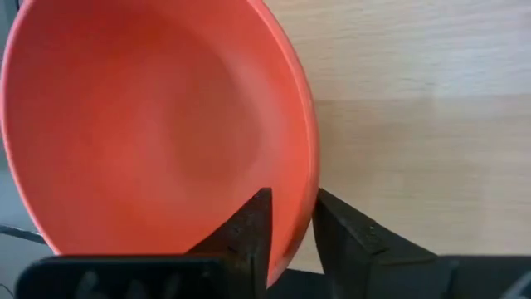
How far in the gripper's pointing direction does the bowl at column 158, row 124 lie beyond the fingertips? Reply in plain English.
The bowl at column 158, row 124 is 59 millimeters ahead.
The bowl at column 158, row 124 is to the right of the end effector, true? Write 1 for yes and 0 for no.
0
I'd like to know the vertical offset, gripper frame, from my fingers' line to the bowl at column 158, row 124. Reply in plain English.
Offset is 16 millimeters up.
